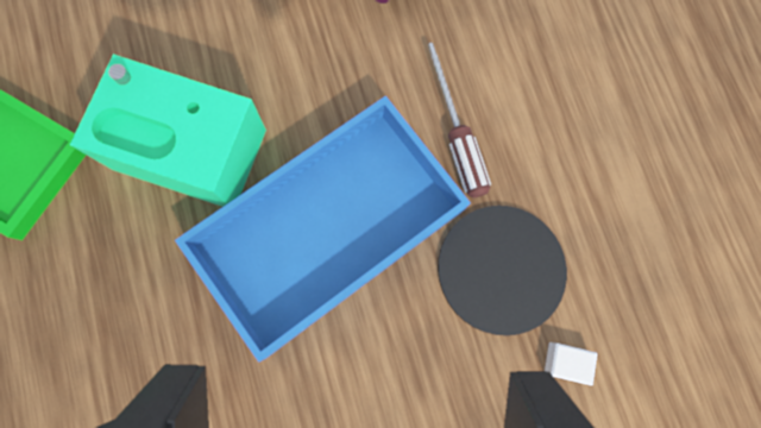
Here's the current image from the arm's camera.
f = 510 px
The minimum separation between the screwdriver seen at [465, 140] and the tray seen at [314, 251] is 0.3 in.
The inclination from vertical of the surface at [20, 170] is 90°.
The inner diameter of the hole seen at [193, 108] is 0.3 in.
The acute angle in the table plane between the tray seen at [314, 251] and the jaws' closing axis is 38°.
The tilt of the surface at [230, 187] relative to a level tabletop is 90°.
